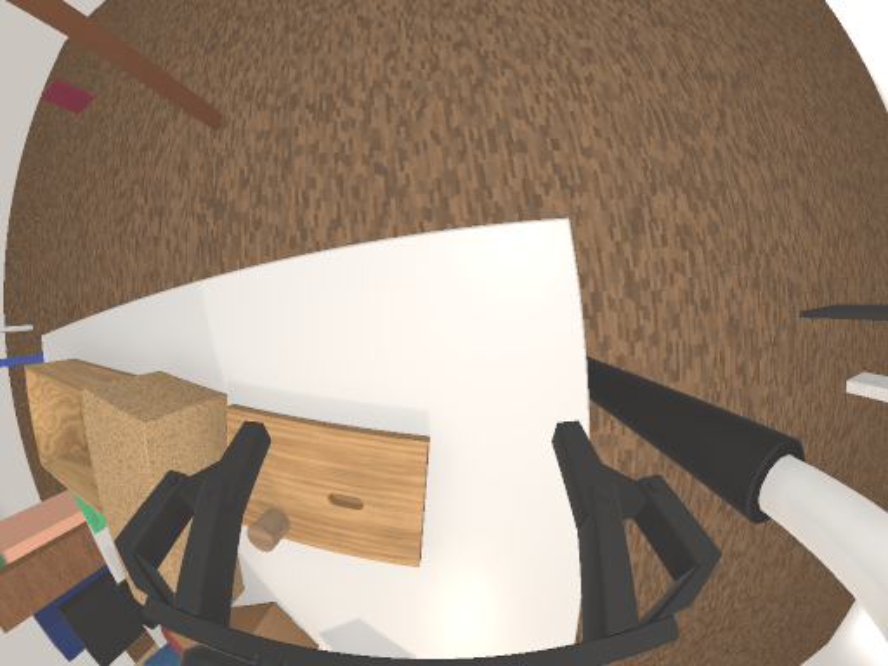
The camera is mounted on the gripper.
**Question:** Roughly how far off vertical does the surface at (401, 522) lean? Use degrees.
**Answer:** 90

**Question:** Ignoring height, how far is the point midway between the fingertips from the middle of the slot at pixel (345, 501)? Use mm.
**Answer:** 125

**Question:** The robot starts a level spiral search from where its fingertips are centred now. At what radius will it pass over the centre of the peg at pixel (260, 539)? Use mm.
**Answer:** 191

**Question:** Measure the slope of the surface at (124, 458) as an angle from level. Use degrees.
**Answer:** 0

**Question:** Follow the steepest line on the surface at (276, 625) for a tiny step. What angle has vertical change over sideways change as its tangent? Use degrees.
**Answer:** 90

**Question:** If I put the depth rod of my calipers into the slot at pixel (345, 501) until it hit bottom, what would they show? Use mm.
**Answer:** 9

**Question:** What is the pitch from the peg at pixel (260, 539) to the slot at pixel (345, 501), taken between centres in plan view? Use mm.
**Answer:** 72

